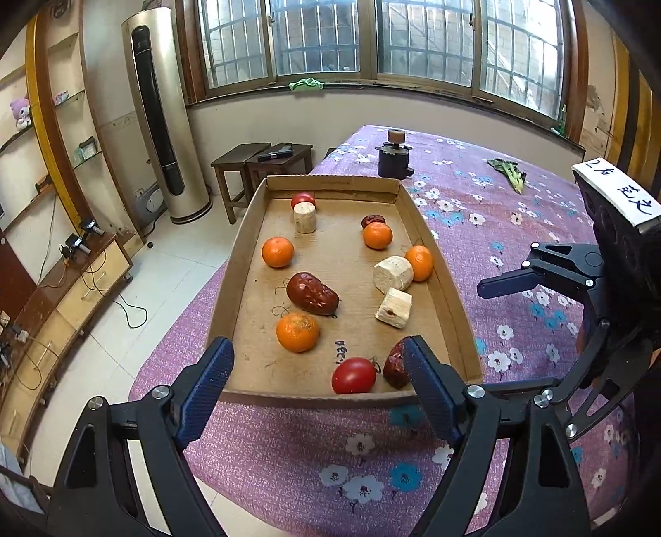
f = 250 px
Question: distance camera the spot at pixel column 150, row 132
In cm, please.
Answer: 126.1 cm.

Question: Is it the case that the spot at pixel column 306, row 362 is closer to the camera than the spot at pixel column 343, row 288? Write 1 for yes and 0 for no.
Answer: 1

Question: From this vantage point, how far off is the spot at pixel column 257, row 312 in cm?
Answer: 23.2 cm.

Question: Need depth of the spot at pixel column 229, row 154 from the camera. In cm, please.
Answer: 146.9 cm.

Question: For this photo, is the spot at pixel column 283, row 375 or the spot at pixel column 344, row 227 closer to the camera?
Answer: The spot at pixel column 283, row 375.

